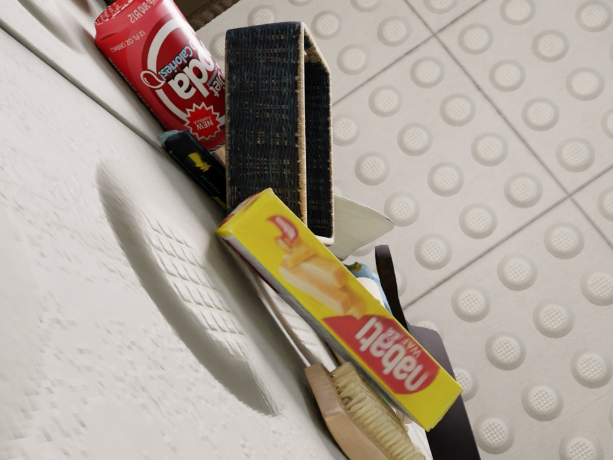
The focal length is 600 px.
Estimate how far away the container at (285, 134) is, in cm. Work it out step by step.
Edges: (303, 23), (309, 229)
Physical size ≈ 19.2 cm
Size in pixels = √((309 − 303)² + (229 − 23)²) = 206 px
Depth = focal length × physical size ÷ size in pixels = 600 × 19.2 ÷ 206 = 55.9 cm
